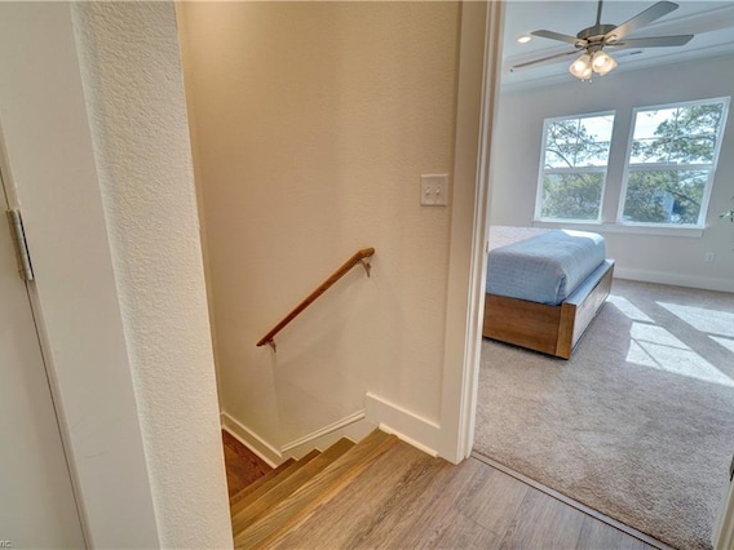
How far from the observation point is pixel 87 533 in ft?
2.07

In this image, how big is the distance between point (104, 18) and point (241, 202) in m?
1.77

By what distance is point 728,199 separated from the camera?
11.9 feet

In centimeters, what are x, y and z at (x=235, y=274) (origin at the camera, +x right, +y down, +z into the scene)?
(-88, 0, 247)

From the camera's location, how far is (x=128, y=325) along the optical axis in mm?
583

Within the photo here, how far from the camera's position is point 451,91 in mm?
1199

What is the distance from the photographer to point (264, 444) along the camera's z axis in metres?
2.68

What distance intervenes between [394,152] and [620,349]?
2.28 m

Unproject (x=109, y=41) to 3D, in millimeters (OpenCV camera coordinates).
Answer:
(-360, -327, 516)

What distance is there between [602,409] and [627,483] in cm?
55

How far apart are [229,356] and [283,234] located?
4.43ft

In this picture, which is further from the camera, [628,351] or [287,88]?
[628,351]

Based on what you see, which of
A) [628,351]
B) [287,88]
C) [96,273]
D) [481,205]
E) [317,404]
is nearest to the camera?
[96,273]

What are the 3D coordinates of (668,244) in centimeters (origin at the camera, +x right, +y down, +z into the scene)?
(350, -35, 402)

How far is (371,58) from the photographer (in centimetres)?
139

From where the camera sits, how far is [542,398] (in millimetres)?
1970

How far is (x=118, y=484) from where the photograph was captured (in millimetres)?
626

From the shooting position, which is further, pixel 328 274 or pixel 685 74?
pixel 685 74

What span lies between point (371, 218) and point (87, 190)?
3.61 ft

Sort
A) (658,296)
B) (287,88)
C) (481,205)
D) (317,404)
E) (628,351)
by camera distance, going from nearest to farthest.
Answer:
(481,205) < (287,88) < (317,404) < (628,351) < (658,296)

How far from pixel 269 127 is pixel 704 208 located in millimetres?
4626

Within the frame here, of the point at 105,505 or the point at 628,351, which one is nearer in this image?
the point at 105,505

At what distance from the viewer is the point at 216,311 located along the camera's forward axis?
280 centimetres
